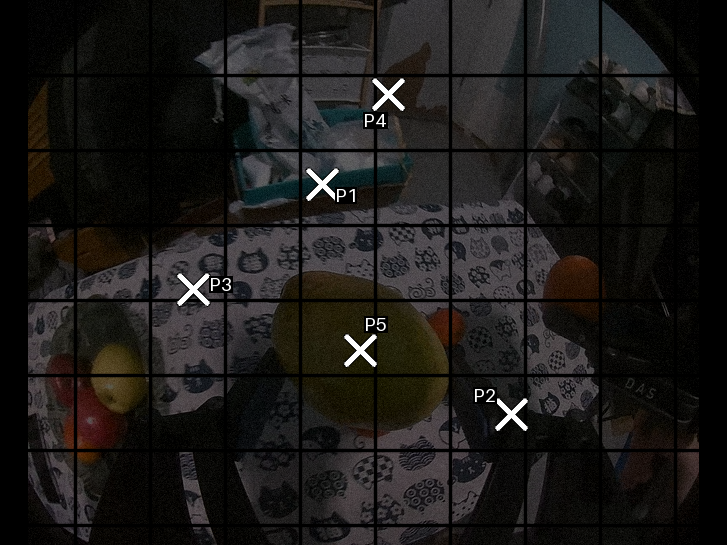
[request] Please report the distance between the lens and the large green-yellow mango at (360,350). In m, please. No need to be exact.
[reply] 0.08 m.
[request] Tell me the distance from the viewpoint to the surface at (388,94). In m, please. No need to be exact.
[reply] 1.30 m.
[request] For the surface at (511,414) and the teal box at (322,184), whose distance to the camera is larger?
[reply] The teal box at (322,184).
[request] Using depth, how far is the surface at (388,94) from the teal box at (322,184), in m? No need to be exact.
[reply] 1.35 m.
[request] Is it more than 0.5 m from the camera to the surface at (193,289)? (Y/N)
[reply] N.
